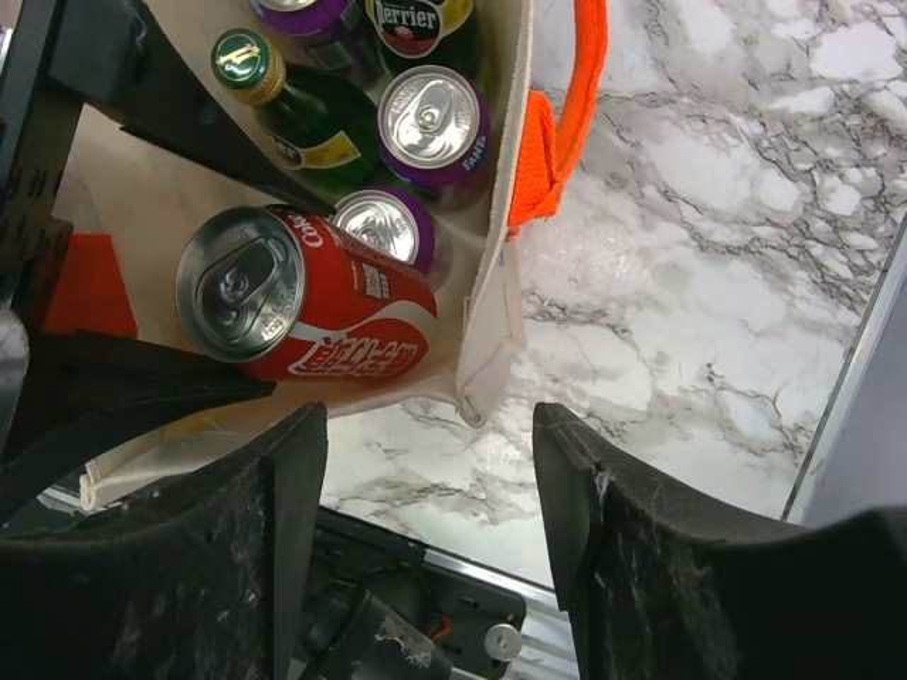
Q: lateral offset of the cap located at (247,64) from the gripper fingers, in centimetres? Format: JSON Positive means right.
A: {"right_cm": -7.7}
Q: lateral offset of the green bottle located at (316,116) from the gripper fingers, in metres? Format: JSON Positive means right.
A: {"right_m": -0.062}
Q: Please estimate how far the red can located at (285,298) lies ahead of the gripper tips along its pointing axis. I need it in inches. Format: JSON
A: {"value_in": 1.9}
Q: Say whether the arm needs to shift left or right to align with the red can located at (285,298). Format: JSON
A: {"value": "left"}
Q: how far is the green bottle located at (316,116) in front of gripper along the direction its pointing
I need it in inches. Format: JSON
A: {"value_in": 7.5}
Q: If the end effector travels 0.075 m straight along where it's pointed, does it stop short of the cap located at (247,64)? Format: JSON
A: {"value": true}
